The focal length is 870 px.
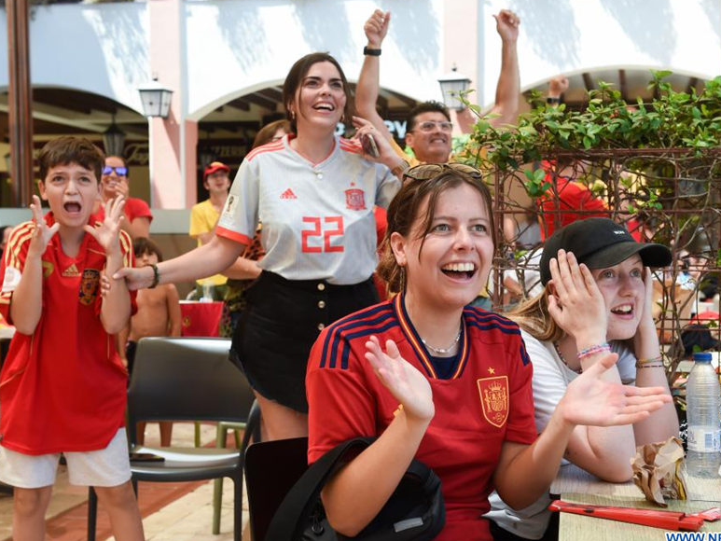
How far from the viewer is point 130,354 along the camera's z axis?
4879 millimetres

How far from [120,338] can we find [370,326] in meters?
2.86

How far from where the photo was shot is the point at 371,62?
3279 mm

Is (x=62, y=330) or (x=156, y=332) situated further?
(x=156, y=332)

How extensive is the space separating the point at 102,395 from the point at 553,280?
1644 millimetres

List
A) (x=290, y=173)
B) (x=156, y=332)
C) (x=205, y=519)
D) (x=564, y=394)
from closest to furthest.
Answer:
(x=564, y=394), (x=290, y=173), (x=205, y=519), (x=156, y=332)

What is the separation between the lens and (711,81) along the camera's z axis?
255cm

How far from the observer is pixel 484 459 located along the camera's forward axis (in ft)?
5.79

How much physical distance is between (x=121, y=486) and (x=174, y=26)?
9127mm

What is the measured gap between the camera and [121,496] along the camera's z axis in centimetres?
294

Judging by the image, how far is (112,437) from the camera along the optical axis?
9.67 feet

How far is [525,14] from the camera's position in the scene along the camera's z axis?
389 inches

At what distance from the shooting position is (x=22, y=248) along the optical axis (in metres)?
2.90

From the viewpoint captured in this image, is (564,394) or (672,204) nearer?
(564,394)

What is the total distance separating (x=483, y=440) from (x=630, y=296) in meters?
0.59

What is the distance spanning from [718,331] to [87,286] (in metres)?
2.01

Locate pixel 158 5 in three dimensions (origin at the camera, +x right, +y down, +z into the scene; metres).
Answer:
(-2.57, -3.37, 11.11)

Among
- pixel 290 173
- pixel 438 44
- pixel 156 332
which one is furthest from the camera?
pixel 438 44

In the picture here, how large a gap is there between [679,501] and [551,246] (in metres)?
0.72

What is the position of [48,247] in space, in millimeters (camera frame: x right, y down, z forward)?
(-1046, -77, 2943)

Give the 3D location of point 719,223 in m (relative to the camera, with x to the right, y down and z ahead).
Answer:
(1.14, -0.15, 2.77)

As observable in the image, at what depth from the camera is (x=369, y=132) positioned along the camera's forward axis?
9.26 feet

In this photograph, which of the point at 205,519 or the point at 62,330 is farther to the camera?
the point at 205,519
